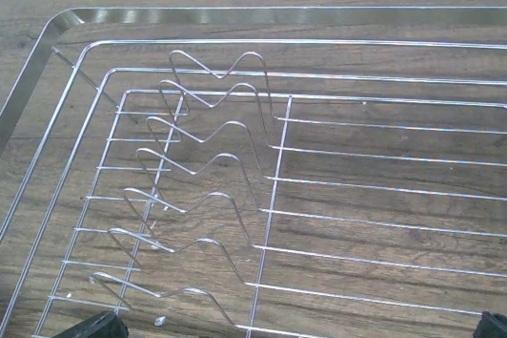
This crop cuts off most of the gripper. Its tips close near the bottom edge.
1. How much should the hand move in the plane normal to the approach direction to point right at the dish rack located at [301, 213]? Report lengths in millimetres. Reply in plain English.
Go 2 mm right and 78 mm down.
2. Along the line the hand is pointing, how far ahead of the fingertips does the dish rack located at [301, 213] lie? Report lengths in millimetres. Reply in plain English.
The dish rack: 223 mm.
